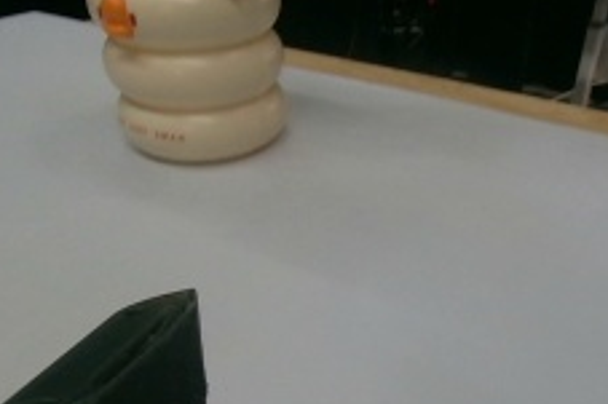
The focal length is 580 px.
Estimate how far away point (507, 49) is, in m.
1.741
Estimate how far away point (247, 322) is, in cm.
23.8
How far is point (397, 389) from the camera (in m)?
0.212
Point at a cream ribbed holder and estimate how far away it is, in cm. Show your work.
Location: (194, 65)
Edge pixels: (105, 66), (279, 66)
Size in pixels = 279 − 105 = 174 px
Physical size ≈ 9.4 cm
Distance from the camera = focal length × physical size ÷ size in pixels = 580 × 9.4 ÷ 174 = 31.3 cm
